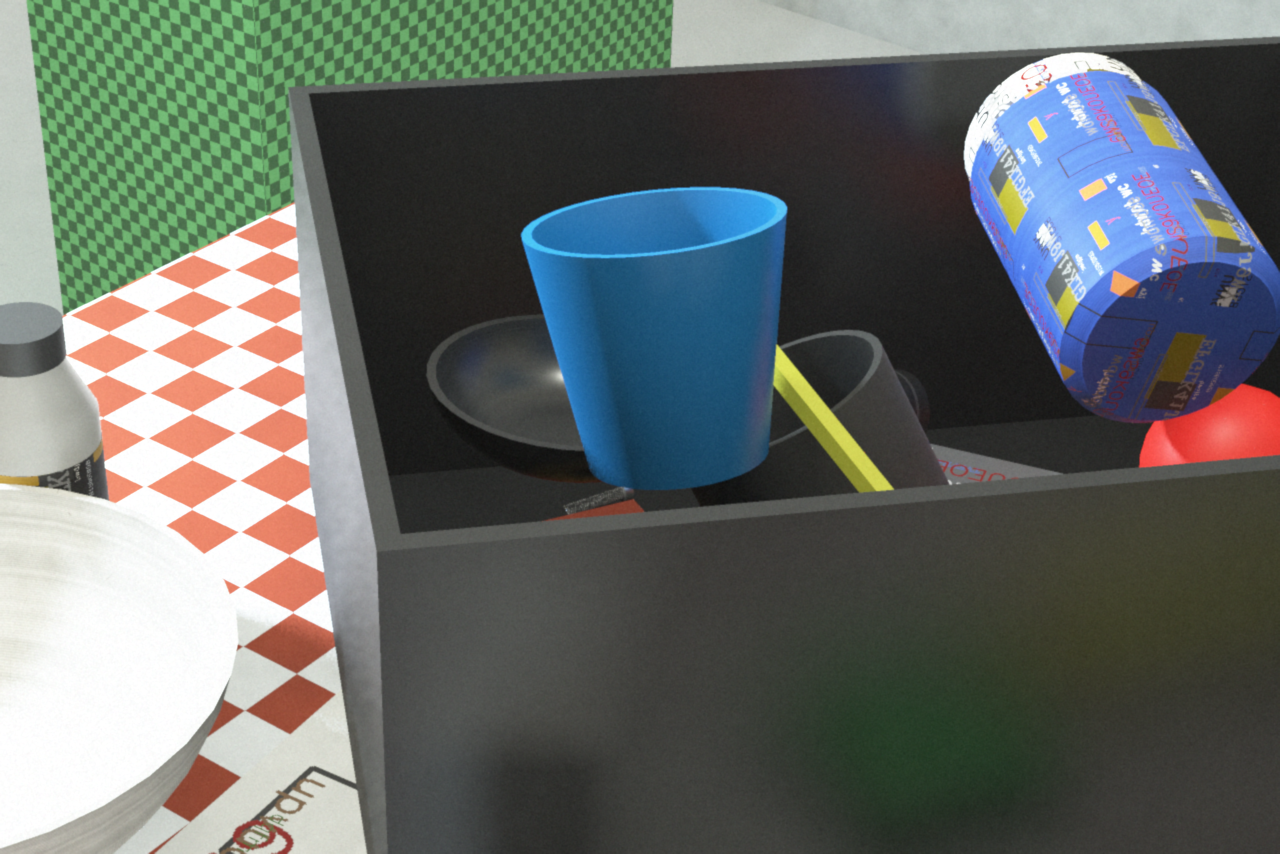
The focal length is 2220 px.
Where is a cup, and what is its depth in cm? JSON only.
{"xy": [665, 329], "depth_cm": 63.2}
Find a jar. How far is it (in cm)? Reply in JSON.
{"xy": [1120, 240], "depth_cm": 73.3}
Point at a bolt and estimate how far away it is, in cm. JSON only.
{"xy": [598, 500], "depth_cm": 87.4}
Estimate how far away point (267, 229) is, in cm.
108.5
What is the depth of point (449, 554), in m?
0.56
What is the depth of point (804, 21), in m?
3.67
